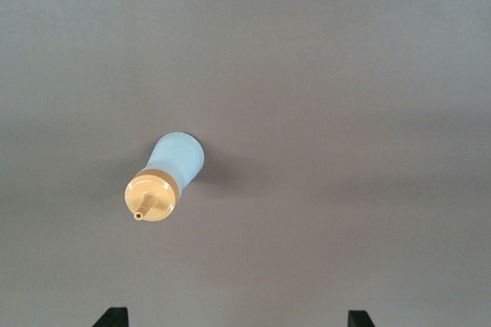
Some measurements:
> What is the depth gap between the gripper fingertips and the bottle at 165,180, along the approach direction only? [cm] No need to be exact. Just the number.
23
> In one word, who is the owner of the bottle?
Unknown
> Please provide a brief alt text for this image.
Light blue bottle with yellow-orange cap
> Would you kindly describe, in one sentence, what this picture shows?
A light blue bottle with a yellow-orange nozzle cap is seen on a plain grey surface, with two dark gripper tips visible at the bottom edge.
